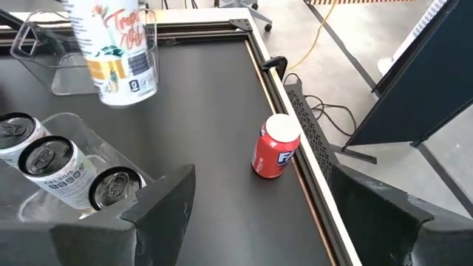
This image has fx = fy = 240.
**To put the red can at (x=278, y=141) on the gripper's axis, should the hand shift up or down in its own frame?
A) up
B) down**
B) down

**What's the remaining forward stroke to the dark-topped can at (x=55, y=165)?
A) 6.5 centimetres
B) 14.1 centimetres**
B) 14.1 centimetres

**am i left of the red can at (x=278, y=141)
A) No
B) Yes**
B) Yes

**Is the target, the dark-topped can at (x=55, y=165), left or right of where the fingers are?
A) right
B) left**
B) left

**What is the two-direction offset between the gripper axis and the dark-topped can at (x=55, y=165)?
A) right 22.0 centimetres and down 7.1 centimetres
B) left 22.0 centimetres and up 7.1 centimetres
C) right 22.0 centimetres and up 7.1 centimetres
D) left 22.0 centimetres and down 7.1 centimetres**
D) left 22.0 centimetres and down 7.1 centimetres

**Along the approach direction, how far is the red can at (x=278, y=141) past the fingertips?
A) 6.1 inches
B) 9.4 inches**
B) 9.4 inches

